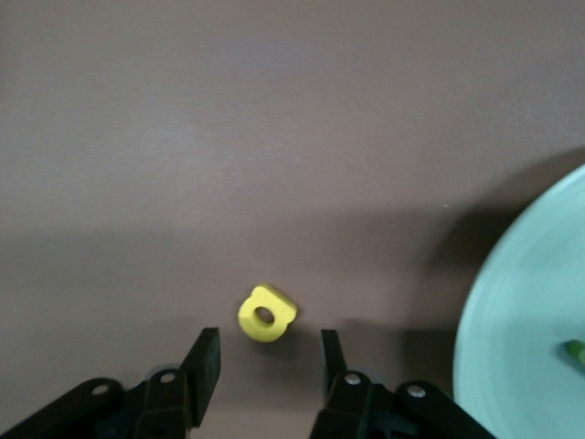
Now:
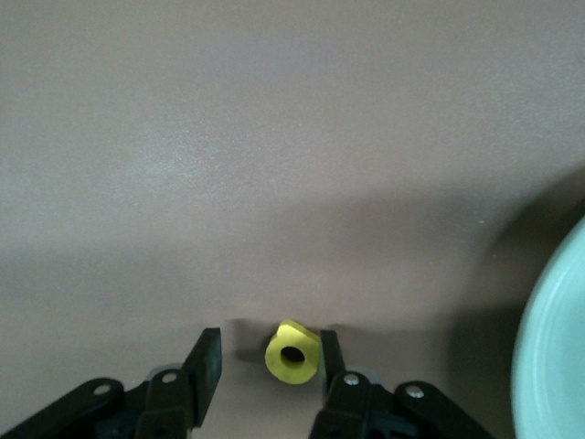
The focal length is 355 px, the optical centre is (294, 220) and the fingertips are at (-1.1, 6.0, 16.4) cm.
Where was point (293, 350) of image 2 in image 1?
[265, 310]
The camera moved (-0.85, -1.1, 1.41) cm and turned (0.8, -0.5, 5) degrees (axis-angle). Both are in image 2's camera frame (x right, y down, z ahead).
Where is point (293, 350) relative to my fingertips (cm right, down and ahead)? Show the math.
In image 1: (265, 310)
Lens distortion: small
Without the rotation = (265, 310) rotated by (-0.8, 0.5, -5) degrees = (276, 317)
Shift in y = 317 - 350 = -33 px
Pixels from centre = 317 - 220 = 97 px
Depth = (focal length * move down - pixels from centre * move ahead) / shift = (355 * (-1.1) - 97 * 1.41) / (-33) = (-390.5 - 136.77) / (-33) = -527.27 / (-33) = 16.0 cm
Right of the camera = (x - centre x) * depth / focal length = (293 - 294) * 16.0 / 355 = 0.0 cm
Down from the camera = (y - centre y) * depth / focal length = (350 - 220) * 16.0 / 355 = 5.9 cm
From the fingertips = (right, down, depth) - fingertips = (0.0, 5.9, 16.0) - (-1.1, 6.0, 16.4) = (1.1, -0.1, -0.4) cm
Between the fingers? yes
